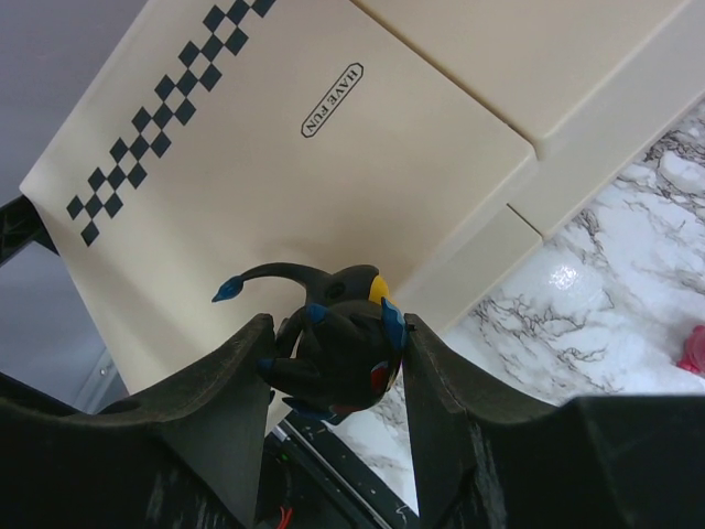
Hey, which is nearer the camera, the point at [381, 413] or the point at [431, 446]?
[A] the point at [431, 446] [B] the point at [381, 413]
A
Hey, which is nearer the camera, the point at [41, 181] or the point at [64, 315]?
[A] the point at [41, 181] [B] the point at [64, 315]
A
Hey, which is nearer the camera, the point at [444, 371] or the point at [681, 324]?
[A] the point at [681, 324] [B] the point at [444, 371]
B
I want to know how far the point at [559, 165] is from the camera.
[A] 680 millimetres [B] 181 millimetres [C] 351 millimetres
C
